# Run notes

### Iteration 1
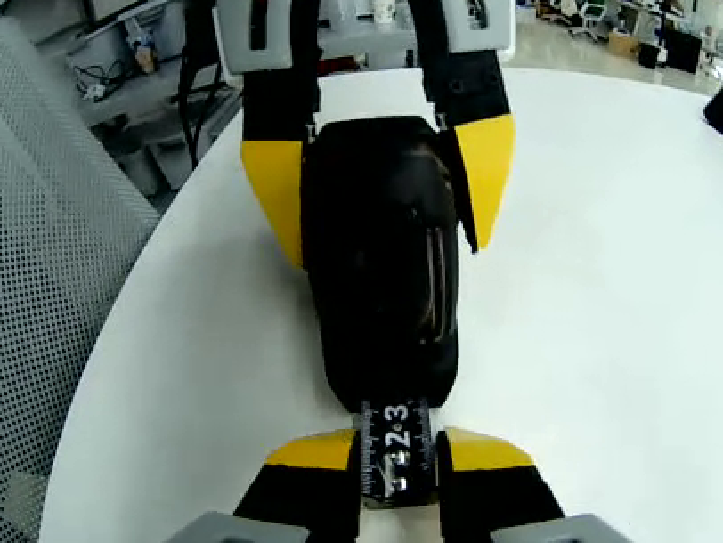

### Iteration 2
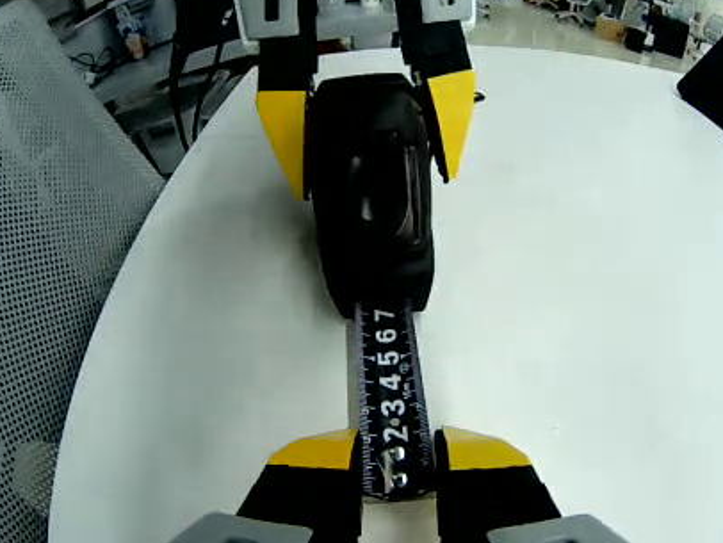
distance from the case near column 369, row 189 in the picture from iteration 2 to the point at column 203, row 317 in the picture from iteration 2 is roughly eleven centimetres

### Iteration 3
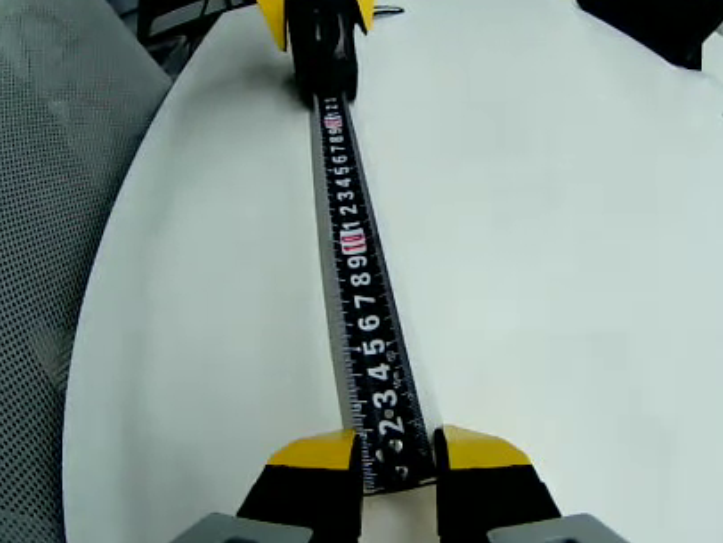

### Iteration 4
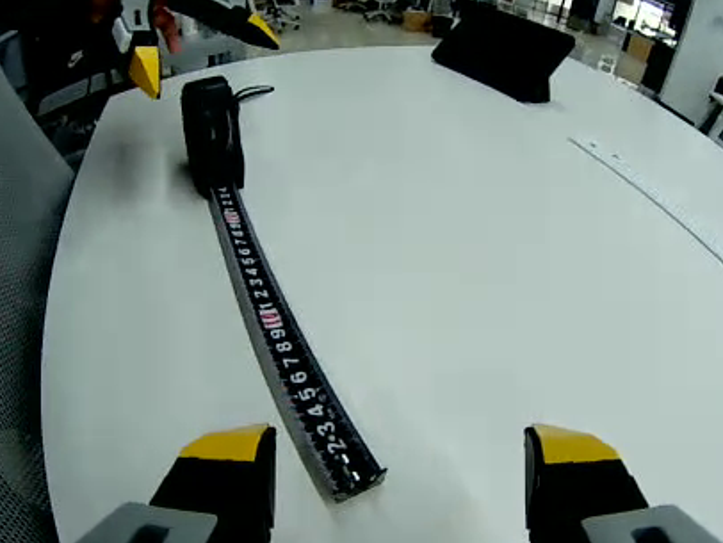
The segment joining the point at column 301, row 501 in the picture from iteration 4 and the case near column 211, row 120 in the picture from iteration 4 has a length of twenty-six centimetres.
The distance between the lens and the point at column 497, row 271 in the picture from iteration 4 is twenty-five centimetres.

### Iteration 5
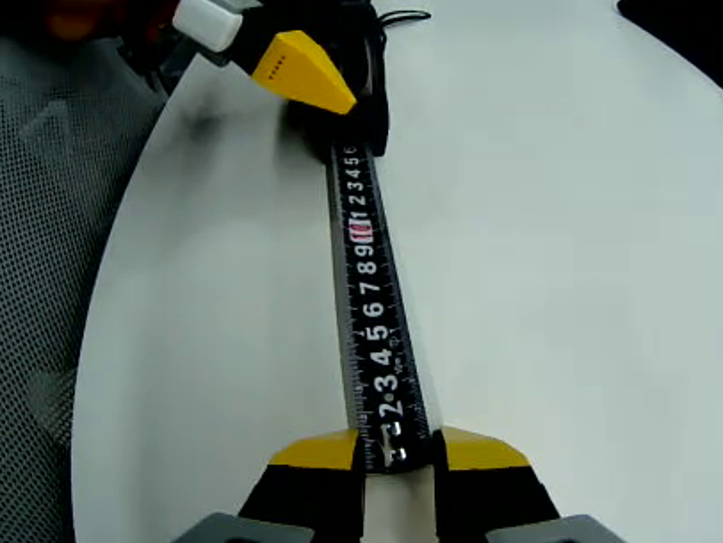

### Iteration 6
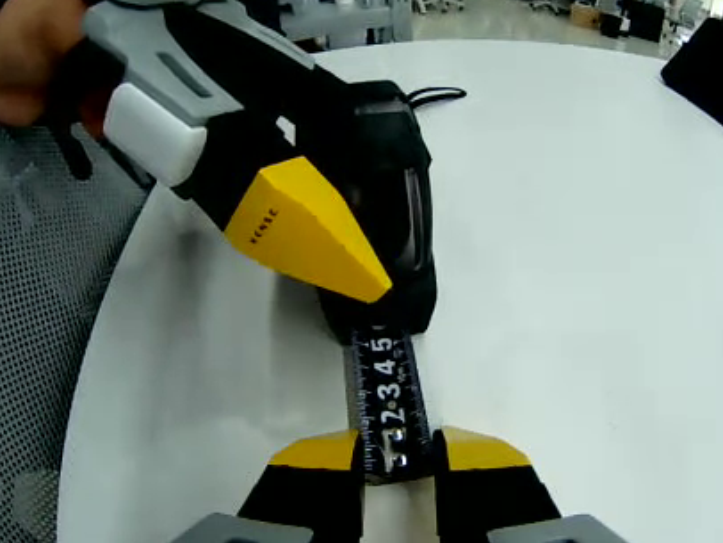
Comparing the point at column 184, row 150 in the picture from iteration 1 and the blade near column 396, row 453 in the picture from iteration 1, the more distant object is the point at column 184, row 150 in the picture from iteration 1.
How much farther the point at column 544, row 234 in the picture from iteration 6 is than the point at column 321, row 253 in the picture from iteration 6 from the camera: seven centimetres.
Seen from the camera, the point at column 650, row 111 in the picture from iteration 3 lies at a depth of twenty-four centimetres.
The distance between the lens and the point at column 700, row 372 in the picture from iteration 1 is twelve centimetres.
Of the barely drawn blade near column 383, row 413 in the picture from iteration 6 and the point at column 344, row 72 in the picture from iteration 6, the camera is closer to the barely drawn blade near column 383, row 413 in the picture from iteration 6.
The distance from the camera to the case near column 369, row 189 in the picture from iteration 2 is twelve centimetres.
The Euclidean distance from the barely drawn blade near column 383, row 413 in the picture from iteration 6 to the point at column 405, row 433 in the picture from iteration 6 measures one centimetre.
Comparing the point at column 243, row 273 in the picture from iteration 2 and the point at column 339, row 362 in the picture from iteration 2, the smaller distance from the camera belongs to the point at column 339, row 362 in the picture from iteration 2.
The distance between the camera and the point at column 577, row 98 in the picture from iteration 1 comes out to thirty-three centimetres.
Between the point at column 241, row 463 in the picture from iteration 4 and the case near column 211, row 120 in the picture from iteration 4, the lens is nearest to the point at column 241, row 463 in the picture from iteration 4.
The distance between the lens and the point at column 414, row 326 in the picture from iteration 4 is twenty-two centimetres.
